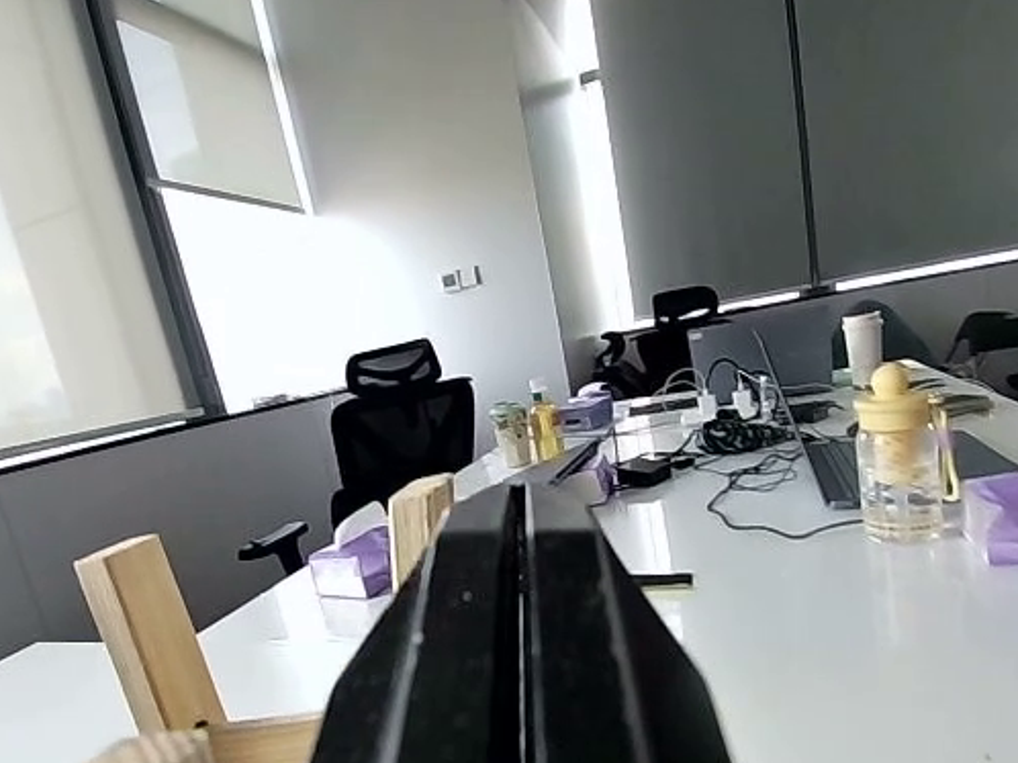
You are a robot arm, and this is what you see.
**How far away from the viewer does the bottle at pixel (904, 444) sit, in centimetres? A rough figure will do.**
65

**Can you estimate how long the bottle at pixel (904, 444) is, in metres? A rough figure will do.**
0.19

